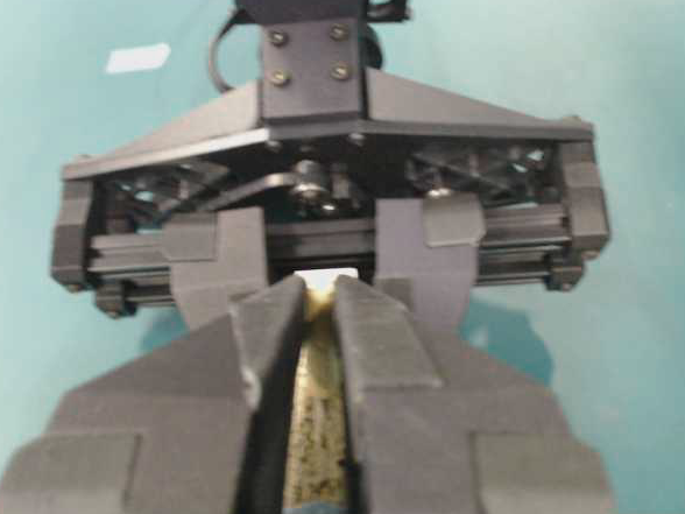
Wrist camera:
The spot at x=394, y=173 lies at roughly 208 mm from the camera.
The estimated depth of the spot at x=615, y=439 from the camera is 215 mm.
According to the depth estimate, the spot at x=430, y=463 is 78 mm from the camera.
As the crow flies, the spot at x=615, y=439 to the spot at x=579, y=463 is 151 mm.
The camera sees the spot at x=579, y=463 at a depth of 78 mm.
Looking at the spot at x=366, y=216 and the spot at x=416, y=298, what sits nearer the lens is the spot at x=416, y=298.
